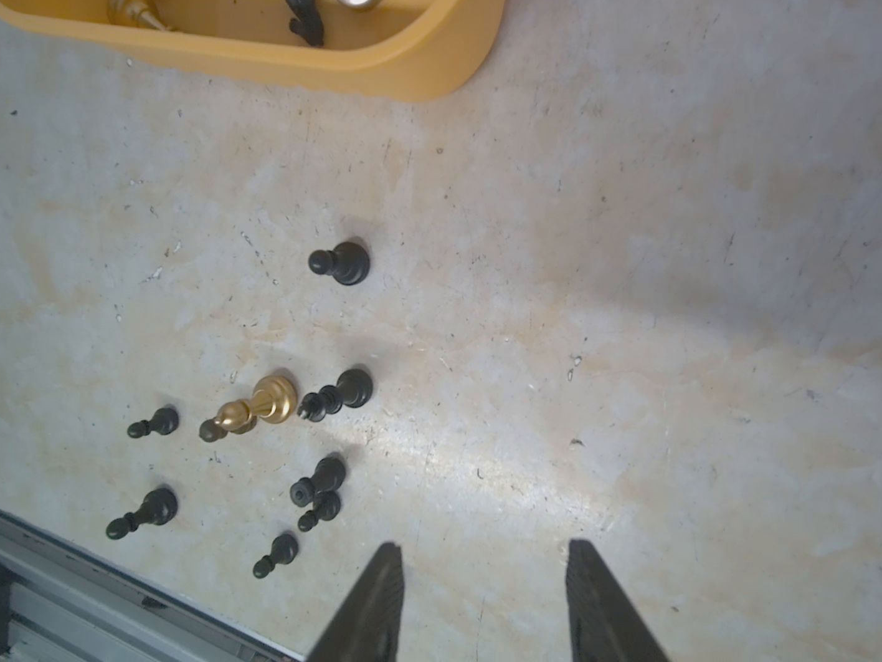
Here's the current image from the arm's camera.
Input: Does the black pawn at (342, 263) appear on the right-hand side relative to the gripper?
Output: No.
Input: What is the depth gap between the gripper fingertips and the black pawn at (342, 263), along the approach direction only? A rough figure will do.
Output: The black pawn at (342, 263): 5 inches.
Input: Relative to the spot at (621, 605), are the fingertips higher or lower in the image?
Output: In the image, the fingertips appear higher than the spot at (621, 605).
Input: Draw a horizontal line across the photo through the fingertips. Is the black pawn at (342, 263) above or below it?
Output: In the photo, the black pawn at (342, 263) is above the fingertips.
